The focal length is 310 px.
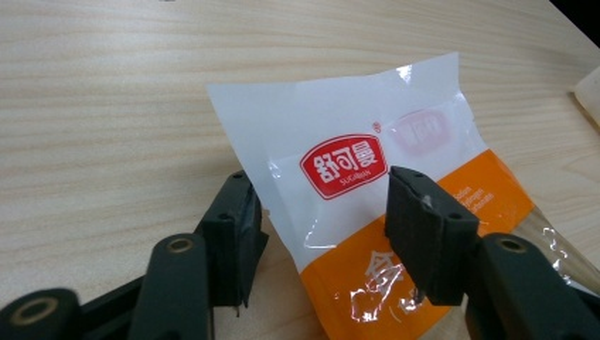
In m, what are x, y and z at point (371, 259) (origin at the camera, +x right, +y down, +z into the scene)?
(0.021, 0.026, 0.090)

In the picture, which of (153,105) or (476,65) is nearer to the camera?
(153,105)

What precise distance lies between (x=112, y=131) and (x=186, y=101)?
0.103ft

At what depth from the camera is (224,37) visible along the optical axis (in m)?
0.159

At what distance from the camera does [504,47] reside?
315 millimetres

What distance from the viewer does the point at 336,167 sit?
0.363 feet

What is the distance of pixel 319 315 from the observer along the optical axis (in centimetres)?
8.9

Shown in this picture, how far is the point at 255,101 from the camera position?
10.0 centimetres

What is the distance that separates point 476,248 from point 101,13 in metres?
0.169

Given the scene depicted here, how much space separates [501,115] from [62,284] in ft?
0.905

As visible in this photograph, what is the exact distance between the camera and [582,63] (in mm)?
393

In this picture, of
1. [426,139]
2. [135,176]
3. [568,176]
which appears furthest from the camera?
[568,176]

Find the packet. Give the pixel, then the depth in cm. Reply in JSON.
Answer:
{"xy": [368, 191], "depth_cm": 11.2}

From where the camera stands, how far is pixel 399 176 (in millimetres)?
91

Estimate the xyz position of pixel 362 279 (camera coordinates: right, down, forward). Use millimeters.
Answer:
(19, 34, 95)

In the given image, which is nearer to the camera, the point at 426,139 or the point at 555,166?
the point at 426,139

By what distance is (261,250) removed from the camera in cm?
10.7

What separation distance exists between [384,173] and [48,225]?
0.114 m
